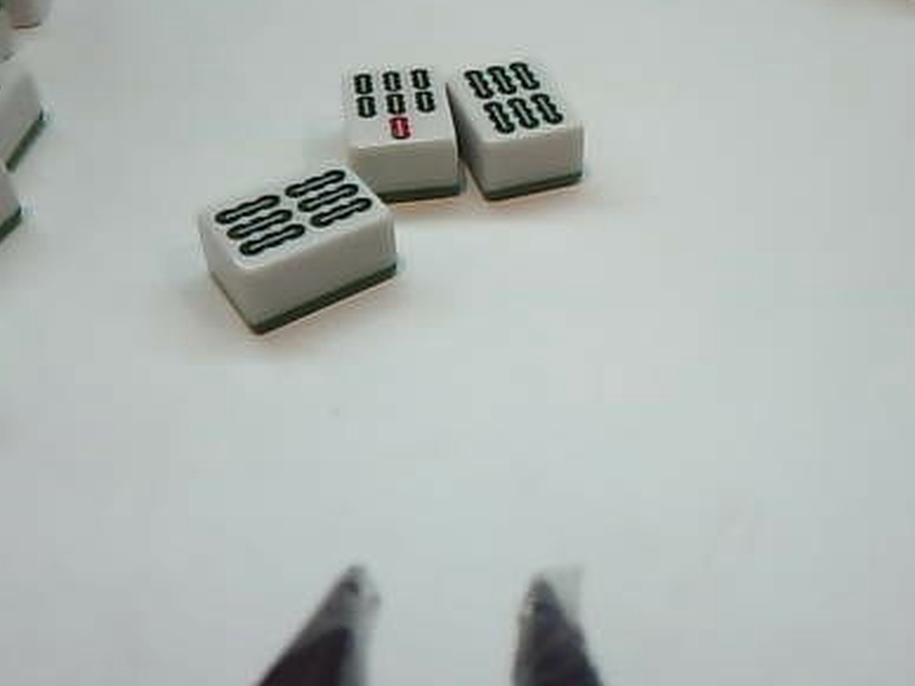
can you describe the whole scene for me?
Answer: some white mahjong tiles with green bases are lying on a plain white surface, with a few face up in the upper part of the view and more cut off at the left edge. the face-up ones show bamboo-style markings, mostly dark green with one red mark. two dark, blurry gripper tips poke in from the bottom.
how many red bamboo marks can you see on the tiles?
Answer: there's just one red mark.
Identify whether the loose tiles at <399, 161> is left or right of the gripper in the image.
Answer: Left
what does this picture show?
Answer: it shows mahjong tiles with bamboo markings on a white surface, seen from just above a gripper's tips.
